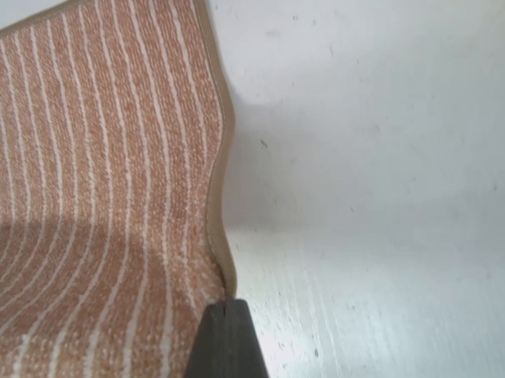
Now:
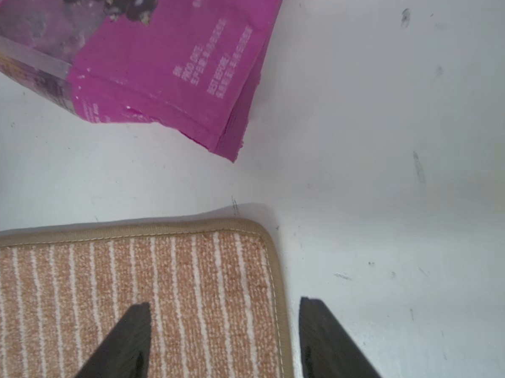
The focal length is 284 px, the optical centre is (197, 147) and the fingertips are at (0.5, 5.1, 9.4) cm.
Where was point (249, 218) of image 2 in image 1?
out of view
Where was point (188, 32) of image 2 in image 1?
out of view
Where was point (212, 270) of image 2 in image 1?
out of view
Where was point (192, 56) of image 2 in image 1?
out of view
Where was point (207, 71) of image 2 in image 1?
out of view
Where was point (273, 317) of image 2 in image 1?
[197, 22]
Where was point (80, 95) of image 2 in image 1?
out of view
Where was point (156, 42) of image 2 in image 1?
out of view
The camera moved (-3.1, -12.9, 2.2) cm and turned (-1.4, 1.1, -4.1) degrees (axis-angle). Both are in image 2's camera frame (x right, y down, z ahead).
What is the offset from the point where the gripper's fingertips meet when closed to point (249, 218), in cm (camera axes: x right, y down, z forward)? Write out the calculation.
In image 1: out of view, so can't triangulate
Estimated depth: about 16.1 cm
Right of the camera: about 2.9 cm
Down from the camera: about 3.7 cm
From the fingertips = (right, down, depth) - fingertips = (2.9, 3.7, 16.1) - (0.5, 5.1, 9.4) = (2.4, -1.4, 6.7) cm
Between the fingers? no
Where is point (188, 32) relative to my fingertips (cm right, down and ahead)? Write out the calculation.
In image 1: out of view, so can't triangulate
Estimated depth: about 12.4 cm
Right of the camera: about -0.4 cm
Down from the camera: about -4.7 cm
From the fingertips = (right, down, depth) - fingertips = (-0.4, -4.7, 12.4) - (0.5, 5.1, 9.4) = (-0.9, -9.8, 3.0) cm
Between the fingers? no
